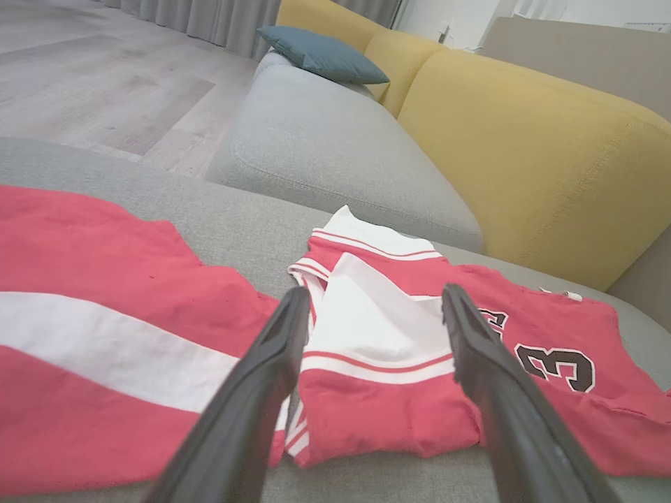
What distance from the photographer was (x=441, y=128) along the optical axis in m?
1.125

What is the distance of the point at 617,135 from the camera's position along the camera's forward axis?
0.554 meters

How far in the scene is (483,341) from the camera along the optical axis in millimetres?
78

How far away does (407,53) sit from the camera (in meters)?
1.634

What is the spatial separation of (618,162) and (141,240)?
0.728 metres

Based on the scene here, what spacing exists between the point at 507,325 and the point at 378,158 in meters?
0.505

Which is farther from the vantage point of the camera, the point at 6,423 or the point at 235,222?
the point at 235,222

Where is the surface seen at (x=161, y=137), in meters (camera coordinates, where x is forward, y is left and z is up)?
(1.316, 0.625, 0.411)

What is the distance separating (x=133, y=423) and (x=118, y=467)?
19 millimetres

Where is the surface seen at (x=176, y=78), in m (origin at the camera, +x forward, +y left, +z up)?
(1.977, 0.861, 0.943)

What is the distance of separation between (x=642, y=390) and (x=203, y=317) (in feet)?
1.342

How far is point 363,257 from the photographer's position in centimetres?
34.4

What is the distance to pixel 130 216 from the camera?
0.259m

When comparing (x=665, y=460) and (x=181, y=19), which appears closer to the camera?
(x=665, y=460)

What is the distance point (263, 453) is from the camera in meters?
0.067

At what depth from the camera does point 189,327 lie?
8.07 inches

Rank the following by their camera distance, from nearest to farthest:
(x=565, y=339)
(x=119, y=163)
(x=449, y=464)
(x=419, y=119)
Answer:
(x=449, y=464), (x=565, y=339), (x=119, y=163), (x=419, y=119)

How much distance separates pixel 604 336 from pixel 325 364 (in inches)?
14.52

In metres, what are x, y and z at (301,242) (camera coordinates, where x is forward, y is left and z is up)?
(0.350, 0.033, 0.008)

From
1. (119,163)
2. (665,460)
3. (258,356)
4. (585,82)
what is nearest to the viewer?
(258,356)

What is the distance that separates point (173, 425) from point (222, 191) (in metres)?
0.286

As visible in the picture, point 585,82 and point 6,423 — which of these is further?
point 585,82

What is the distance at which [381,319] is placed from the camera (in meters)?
0.257
